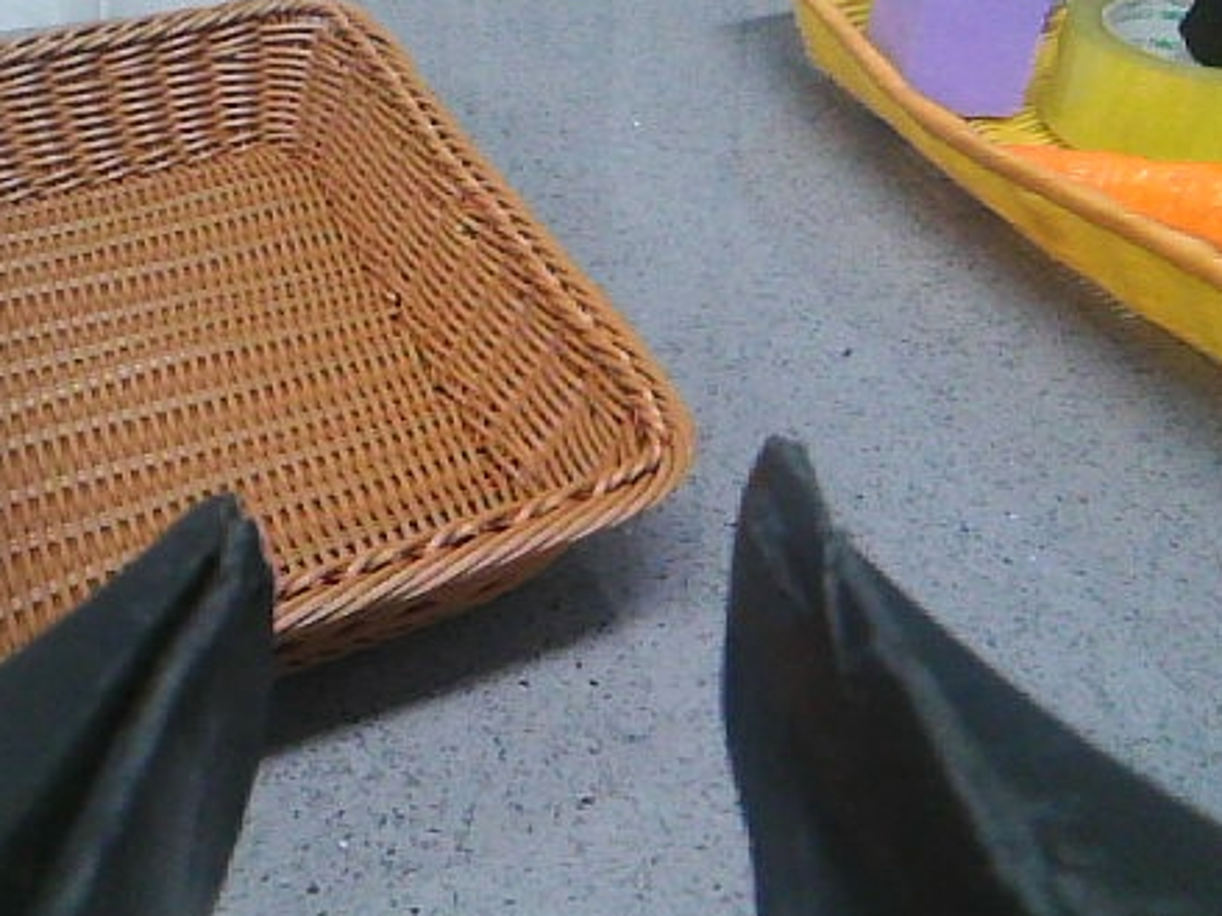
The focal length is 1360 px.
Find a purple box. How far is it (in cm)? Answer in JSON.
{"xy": [961, 29], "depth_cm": 61.3}
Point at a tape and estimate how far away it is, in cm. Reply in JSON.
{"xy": [1181, 82], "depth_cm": 57.5}
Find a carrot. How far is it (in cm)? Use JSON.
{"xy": [1162, 193], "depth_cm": 53.4}
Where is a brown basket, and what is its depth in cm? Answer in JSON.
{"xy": [190, 329], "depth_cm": 50.2}
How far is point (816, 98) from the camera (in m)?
0.679
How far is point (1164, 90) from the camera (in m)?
0.579
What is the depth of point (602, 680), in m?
0.390
